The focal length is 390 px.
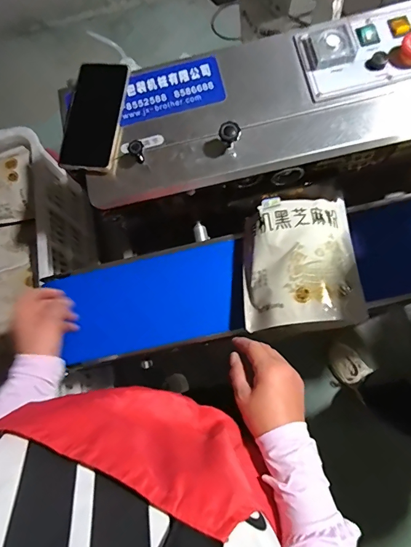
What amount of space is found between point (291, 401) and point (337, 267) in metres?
0.191

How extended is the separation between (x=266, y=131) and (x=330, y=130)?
8.2 centimetres

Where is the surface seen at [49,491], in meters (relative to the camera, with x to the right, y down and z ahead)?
(-0.093, 0.130, 0.232)

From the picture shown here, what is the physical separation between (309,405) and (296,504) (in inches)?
40.29

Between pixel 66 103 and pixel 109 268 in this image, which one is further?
pixel 109 268

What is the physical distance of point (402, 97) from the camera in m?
0.498

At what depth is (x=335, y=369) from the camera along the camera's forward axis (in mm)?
1295

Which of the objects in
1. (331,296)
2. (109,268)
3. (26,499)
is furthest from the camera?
(109,268)

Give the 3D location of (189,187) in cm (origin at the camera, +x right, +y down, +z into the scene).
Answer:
(-2.1, -11.5, 51.9)

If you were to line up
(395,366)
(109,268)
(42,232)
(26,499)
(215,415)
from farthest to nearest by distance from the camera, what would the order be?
(395,366) > (42,232) > (109,268) > (215,415) > (26,499)

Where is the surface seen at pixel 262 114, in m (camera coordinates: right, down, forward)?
(0.076, -0.212, 0.516)

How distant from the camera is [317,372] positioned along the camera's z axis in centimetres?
132.1

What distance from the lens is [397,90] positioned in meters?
0.500

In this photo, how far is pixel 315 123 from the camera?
1.672ft

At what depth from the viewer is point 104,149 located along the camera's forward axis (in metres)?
0.514

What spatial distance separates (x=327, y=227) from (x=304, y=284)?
90 millimetres

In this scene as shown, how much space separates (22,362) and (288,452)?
12.74 inches

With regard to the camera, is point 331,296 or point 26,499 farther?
point 331,296

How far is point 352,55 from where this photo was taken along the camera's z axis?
509mm

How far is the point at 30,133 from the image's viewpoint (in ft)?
2.448

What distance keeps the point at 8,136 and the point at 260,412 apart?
69.8 cm

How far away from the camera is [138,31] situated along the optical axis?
5.798ft

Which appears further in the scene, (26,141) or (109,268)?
(26,141)
